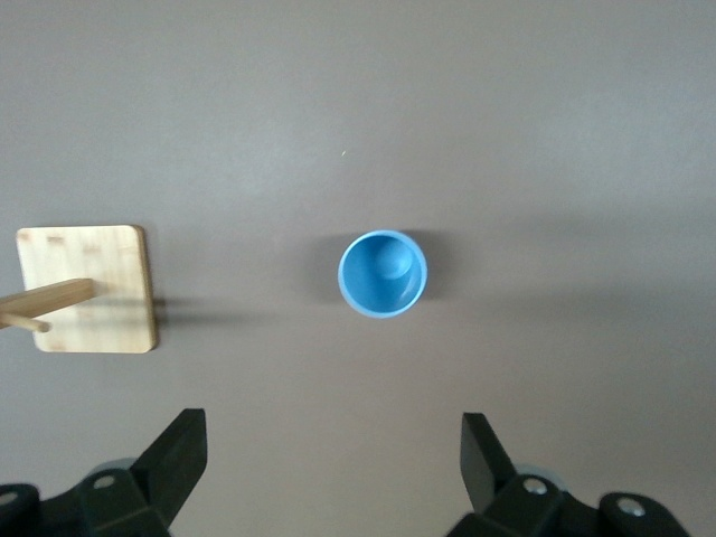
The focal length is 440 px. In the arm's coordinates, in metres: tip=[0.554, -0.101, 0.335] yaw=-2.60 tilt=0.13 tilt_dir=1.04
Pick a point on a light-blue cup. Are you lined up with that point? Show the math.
Light-blue cup: at (384, 265)
Spot straight below the gripper: (383, 289)
Gap right in the image ~ -0.001 m
Gap up in the image ~ 0.022 m
Image right, in the arm's axes = (cos(yaw), sin(yaw)) = (cos(-2.60), sin(-2.60)) = (-0.857, -0.516)
Image up, in the arm's axes = (-sin(yaw), cos(yaw)) = (0.516, -0.857)
Move = gap right * image right + gap up * image up = -0.001 * (-0.857, -0.516) + 0.022 * (0.516, -0.857) = (0.012, -0.018) m
New position = tip + move = (0.554, -0.101) + (0.012, -0.018) = (0.566, -0.119) m
Distance to move = sqrt(0.012**2 + (-0.018)**2) = 0.022 m
Lined up (within 0.02 m)? 0.022 >= 0.02, so no
